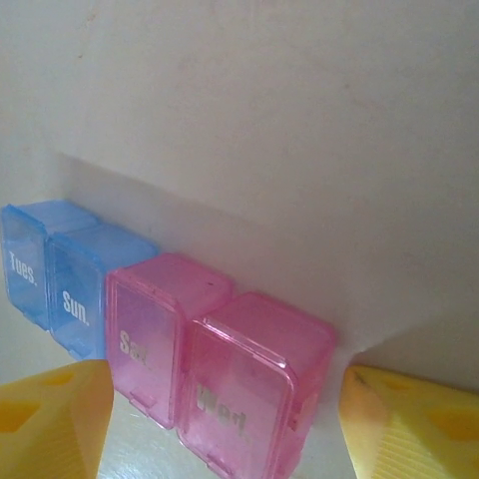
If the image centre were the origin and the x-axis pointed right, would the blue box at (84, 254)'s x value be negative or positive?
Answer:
negative
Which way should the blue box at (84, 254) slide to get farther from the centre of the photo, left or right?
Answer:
left
